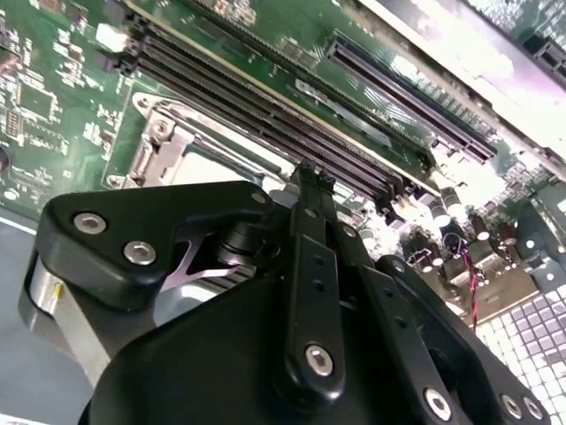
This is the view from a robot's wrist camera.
From the lens, pixel (x=155, y=225) is about 8.1 centimeters away.
Relative to the camera, pixel (x=192, y=41) sits at a depth of 11.2 centimeters.
In camera coordinates, pixel (x=57, y=297) has a depth of 7.3 centimeters.
